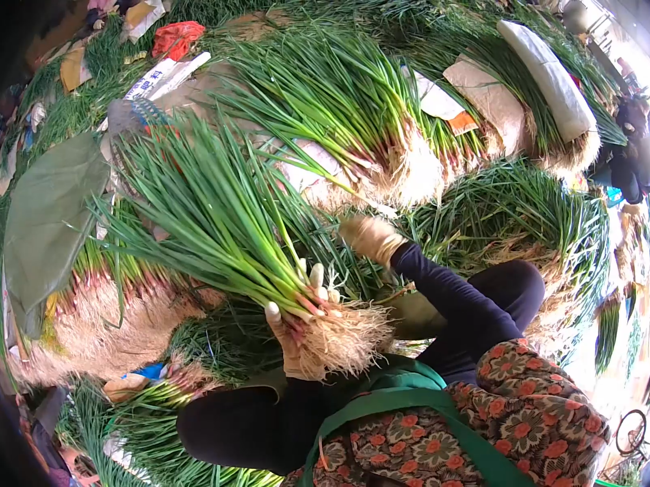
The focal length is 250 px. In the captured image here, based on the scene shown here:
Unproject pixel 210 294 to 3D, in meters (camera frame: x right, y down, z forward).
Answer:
(-0.259, 0.111, 0.508)

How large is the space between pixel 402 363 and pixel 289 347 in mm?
214

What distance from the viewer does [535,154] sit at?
701 millimetres

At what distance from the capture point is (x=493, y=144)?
0.694 metres

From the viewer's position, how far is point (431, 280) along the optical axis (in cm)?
36.8

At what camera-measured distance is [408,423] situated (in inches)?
8.61

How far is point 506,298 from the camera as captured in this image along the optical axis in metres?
0.327

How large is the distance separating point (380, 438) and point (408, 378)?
6.34 inches

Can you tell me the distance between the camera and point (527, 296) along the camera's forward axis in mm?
320

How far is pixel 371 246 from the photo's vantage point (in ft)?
1.416

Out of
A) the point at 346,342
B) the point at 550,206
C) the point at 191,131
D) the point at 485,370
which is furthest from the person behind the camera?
the point at 550,206

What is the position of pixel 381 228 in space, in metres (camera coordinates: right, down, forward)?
(0.102, -0.028, 0.447)

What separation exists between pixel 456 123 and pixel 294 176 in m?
0.595

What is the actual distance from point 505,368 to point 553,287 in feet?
1.439

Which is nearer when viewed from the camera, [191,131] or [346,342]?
[346,342]

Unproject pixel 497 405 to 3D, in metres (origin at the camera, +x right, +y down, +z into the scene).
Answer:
(0.148, 0.146, 0.146)

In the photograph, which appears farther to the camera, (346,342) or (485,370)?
(346,342)

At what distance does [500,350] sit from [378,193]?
457mm

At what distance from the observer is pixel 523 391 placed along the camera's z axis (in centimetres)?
15.2

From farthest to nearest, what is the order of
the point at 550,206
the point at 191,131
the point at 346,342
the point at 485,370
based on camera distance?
the point at 550,206, the point at 191,131, the point at 346,342, the point at 485,370

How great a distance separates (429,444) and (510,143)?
0.969 meters

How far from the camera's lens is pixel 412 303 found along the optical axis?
50.1cm
